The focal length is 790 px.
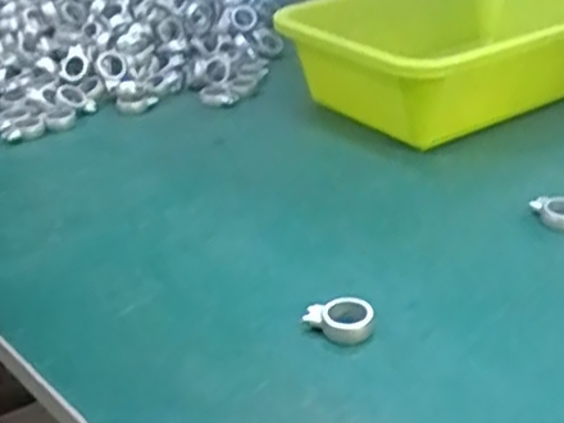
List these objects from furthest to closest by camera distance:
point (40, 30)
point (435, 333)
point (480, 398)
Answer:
point (40, 30) > point (435, 333) > point (480, 398)

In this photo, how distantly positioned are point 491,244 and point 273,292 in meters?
0.132

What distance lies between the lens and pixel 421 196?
0.508 m

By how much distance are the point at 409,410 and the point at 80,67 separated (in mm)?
465

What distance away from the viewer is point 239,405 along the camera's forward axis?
1.153 ft

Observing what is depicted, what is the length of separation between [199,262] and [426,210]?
0.146 meters

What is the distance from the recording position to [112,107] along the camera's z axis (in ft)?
2.252

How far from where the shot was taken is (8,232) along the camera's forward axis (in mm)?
492

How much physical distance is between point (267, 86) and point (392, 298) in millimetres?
343

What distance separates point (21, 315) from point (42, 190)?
12.9 centimetres

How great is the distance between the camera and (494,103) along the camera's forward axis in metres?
0.569

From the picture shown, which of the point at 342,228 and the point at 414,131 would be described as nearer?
the point at 342,228

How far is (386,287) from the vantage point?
420 mm

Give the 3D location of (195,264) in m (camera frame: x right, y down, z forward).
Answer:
(-0.050, 0.031, 0.453)

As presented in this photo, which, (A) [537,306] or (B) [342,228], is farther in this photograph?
(B) [342,228]

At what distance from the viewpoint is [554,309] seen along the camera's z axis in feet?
1.298

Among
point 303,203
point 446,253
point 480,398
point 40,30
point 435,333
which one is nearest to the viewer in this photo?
point 480,398

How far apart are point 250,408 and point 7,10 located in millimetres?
540

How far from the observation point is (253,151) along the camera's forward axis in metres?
0.601

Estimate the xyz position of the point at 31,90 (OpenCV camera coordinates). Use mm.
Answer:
(-214, -103, 678)

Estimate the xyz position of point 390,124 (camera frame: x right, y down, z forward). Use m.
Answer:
(0.076, -0.061, 0.552)

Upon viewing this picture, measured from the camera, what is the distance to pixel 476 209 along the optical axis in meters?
0.489

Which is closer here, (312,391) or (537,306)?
(312,391)
